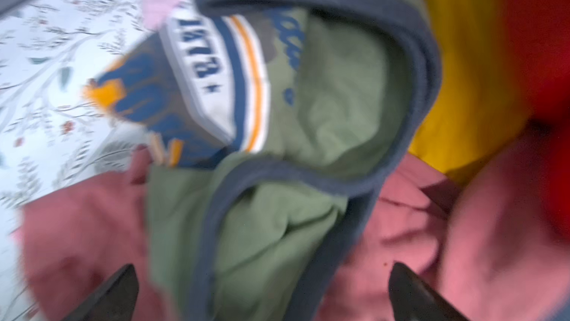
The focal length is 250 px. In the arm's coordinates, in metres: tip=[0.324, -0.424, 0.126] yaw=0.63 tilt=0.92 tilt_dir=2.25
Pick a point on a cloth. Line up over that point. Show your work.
Cloth: pixel (283, 100)
Going straight down, the gripper lands at: (262, 278)
Error right in the picture ≈ 0.011 m
Error up in the picture ≈ 0.068 m
Picture right, in the arm's axes = (cos(yaw), sin(yaw)) = (cos(0.63), sin(0.63)) = (0.808, 0.589)
Picture up, in the arm's axes = (-sin(yaw), cos(yaw)) = (-0.589, 0.808)
Move = error right × picture right + error up × picture up = 0.011 × (0.808, 0.589) + 0.068 × (-0.589, 0.808) = (-0.031, 0.061) m
New position = tip + move = (0.324, -0.424) + (-0.031, 0.061) = (0.293, -0.363) m
Distance to move = √((-0.031)² + 0.061²) = 0.068 m
Already lined up (within 0.02 m)? 0.068 ≥ 0.02, so no
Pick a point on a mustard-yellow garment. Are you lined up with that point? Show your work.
Mustard-yellow garment: pixel (465, 15)
Going straight down, the gripper lands at: (262, 278)
Error right in the picture ≈ 0.117 m
Error up in the picture ≈ 0.121 m
Picture right, in the arm's axes = (cos(yaw), sin(yaw)) = (cos(0.63), sin(0.63)) = (0.808, 0.589)
Picture up, in the arm's axes = (-sin(yaw), cos(yaw)) = (-0.589, 0.808)
Move = error right × picture right + error up × picture up = 0.117 × (0.808, 0.589) + 0.121 × (-0.589, 0.808) = (0.023, 0.167) m
New position = tip + move = (0.324, -0.424) + (0.023, 0.167) = (0.347, -0.257) m
Distance to move = √(0.023² + 0.167²) = 0.169 m
Lined up (within 0.02 m)? 0.169 ≥ 0.02, so no
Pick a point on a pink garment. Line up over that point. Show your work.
Pink garment: pixel (158, 3)
Going straight down, the gripper lands at: (262, 278)
Error right in the picture ≈ -0.122 m
Error up in the picture ≈ 0.257 m
Picture right, in the arm's axes = (cos(yaw), sin(yaw)) = (cos(0.63), sin(0.63)) = (0.808, 0.589)
Picture up, in the arm's axes = (-sin(yaw), cos(yaw)) = (-0.589, 0.808)
Move = error right × picture right + error up × picture up = -0.122 × (0.808, 0.589) + 0.257 × (-0.589, 0.808) = (-0.250, 0.136) m
New position = tip + move = (0.324, -0.424) + (-0.250, 0.136) = (0.074, -0.288) m
Distance to move = √((-0.250)² + 0.136²) = 0.285 m
Already lined up (within 0.02 m)? 0.285 ≥ 0.02, so no
